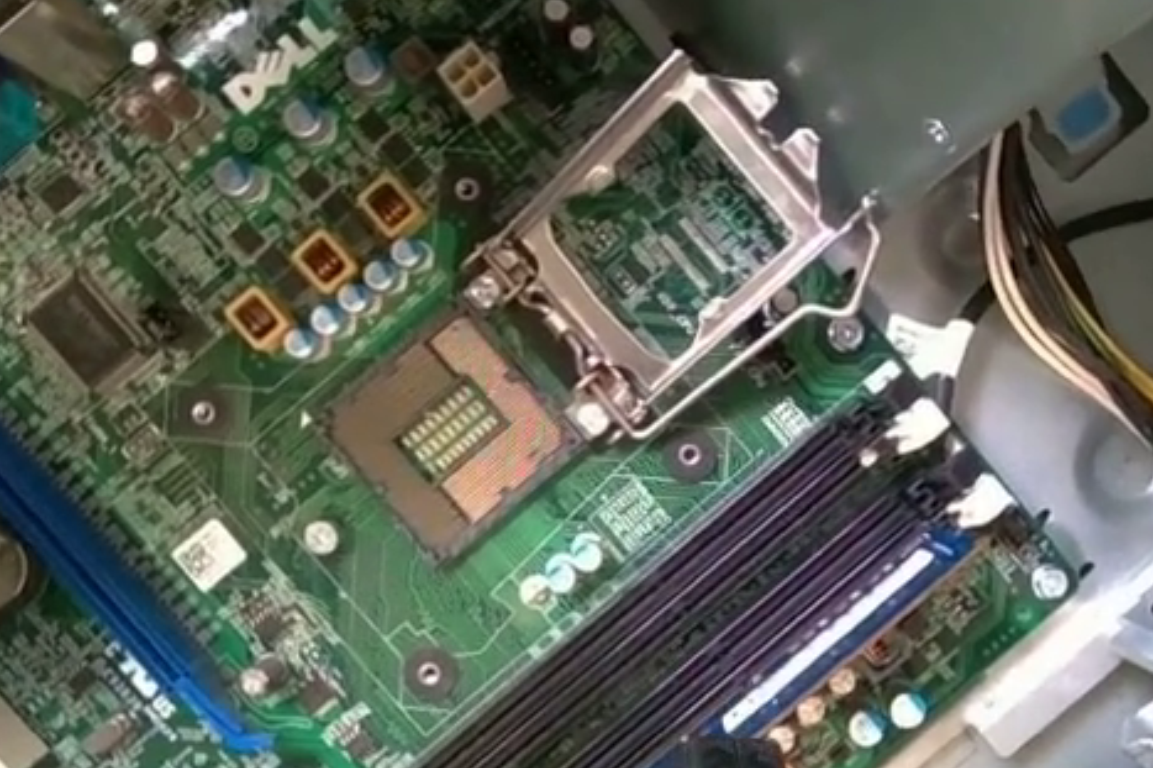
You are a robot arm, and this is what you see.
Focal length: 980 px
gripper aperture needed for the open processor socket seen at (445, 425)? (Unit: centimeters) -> The open processor socket seen at (445, 425): about 3.9 cm.
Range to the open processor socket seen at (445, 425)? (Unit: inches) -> About 8.3 in.
